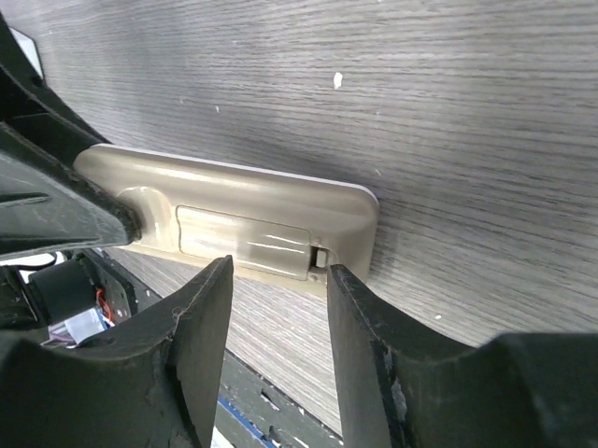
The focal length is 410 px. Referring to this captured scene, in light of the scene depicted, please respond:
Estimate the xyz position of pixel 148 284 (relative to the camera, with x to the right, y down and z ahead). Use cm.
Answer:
(-13.9, 5.6, 36.7)

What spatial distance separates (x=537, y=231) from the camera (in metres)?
0.119

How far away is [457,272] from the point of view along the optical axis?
0.142m

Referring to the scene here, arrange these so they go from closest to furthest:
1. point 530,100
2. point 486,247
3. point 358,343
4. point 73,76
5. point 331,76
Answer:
point 358,343 < point 530,100 < point 486,247 < point 331,76 < point 73,76

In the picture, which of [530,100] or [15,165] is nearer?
[530,100]

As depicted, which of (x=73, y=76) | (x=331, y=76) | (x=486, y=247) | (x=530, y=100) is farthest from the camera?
(x=73, y=76)

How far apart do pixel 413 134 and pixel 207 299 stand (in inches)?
3.39

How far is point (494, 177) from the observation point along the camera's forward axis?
123 mm

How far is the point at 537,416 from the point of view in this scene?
32mm

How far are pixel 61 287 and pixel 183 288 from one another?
384mm

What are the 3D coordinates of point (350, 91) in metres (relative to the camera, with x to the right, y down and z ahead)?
(0.019, -0.048, 0.149)

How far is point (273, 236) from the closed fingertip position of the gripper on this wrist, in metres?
0.013

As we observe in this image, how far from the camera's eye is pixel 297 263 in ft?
0.507

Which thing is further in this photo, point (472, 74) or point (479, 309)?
point (479, 309)

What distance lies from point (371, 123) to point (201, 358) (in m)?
0.099

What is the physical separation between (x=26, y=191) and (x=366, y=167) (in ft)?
0.449

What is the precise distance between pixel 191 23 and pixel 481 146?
15.4 cm

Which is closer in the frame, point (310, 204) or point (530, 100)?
point (530, 100)

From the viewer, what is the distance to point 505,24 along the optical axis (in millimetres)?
108

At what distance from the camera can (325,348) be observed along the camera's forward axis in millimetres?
210

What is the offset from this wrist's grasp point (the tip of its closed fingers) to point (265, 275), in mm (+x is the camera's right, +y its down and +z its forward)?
(-6, 3, 13)

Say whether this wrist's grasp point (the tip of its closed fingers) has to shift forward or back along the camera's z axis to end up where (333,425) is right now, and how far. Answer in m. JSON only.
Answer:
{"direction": "forward", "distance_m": 0.080}

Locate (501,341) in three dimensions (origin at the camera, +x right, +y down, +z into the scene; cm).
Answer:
(1.8, 1.1, 3.7)

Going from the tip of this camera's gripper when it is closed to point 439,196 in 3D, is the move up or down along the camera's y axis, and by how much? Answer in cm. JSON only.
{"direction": "up", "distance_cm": 2.7}

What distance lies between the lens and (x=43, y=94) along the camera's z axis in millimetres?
182

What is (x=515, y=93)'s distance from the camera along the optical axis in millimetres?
112

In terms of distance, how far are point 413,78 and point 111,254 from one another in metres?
0.379
